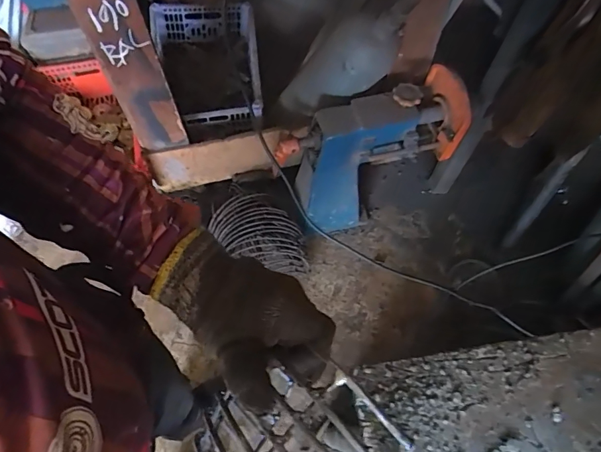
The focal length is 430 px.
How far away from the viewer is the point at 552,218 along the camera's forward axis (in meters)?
1.395

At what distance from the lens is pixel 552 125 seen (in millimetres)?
973

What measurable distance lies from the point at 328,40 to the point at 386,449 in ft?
3.098

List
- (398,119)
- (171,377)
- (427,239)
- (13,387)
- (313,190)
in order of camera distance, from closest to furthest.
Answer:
(13,387) < (171,377) < (398,119) < (313,190) < (427,239)

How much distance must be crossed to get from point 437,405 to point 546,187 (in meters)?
0.959

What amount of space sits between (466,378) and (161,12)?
1.419 m

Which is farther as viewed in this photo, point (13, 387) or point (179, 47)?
point (179, 47)

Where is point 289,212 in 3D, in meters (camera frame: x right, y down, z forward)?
(-0.032, -0.037, 1.194)

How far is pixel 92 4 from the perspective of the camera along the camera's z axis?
779 millimetres

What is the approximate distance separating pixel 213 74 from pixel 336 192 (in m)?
0.510

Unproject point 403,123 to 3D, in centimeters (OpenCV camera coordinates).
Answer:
(23.4, -23.4, 98.2)

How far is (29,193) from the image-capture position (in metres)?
0.296

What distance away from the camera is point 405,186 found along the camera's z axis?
1.439 m

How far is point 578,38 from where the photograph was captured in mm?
680

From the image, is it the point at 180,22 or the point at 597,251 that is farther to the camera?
the point at 180,22

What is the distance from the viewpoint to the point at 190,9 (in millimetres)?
1353

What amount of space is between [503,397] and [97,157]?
33.3 cm

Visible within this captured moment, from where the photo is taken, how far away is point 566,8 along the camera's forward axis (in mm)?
708

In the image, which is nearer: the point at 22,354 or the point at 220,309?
the point at 22,354

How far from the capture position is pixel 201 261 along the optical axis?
1.097ft

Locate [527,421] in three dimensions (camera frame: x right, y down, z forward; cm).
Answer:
(15.0, 12.9, 28.8)

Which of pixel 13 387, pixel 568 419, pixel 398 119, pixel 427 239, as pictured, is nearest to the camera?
pixel 13 387
